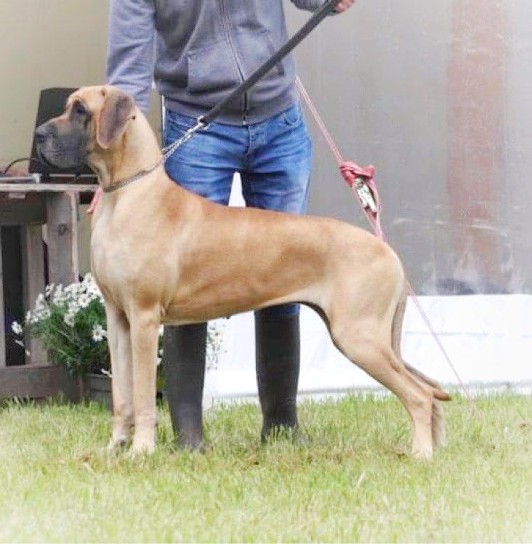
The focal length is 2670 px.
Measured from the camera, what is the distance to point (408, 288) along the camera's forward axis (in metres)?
10.4

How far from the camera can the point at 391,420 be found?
11.8m

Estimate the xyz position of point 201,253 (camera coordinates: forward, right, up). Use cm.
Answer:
(965, -23, 7)

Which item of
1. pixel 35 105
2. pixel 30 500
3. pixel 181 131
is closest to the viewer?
pixel 30 500

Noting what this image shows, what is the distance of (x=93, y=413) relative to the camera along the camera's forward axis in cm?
1284

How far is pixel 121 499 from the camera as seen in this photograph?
8383 millimetres

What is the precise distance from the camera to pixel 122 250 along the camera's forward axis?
937 centimetres

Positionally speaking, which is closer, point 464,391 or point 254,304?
point 254,304

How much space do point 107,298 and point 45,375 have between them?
3945 mm

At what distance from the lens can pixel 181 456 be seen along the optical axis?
31.9 ft

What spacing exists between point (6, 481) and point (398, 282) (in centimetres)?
173

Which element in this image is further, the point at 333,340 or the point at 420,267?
the point at 420,267

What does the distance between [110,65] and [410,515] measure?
2.69m

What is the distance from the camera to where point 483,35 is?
43.4 ft

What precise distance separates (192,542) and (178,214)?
7.70ft

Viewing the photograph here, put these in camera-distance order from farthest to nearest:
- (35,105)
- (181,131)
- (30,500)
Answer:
(35,105) > (181,131) > (30,500)

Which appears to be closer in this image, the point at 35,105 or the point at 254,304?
the point at 254,304

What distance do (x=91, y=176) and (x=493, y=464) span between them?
17.7 feet

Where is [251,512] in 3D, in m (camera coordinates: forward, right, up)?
(8.11, -0.04, -0.73)

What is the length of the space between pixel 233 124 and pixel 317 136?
3.23 m

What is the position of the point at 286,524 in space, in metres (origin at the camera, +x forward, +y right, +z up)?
(7.84, 0.06, -0.74)

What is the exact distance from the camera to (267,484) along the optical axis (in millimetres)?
8883

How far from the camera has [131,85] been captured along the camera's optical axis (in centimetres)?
988
